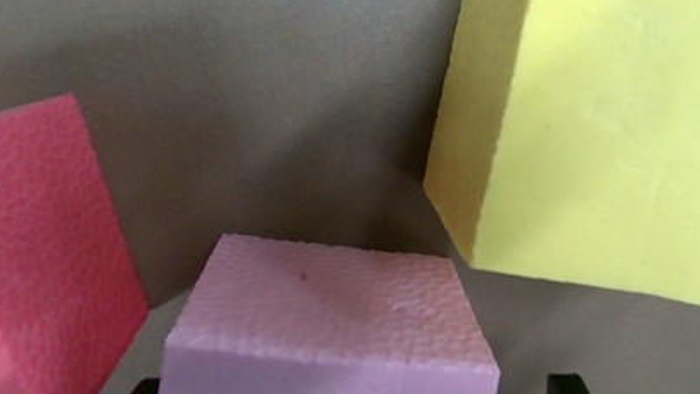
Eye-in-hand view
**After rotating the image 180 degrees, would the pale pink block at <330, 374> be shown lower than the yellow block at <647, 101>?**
no

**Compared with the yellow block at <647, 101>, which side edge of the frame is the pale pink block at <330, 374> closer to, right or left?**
left

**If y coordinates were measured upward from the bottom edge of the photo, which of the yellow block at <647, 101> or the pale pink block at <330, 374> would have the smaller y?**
the pale pink block

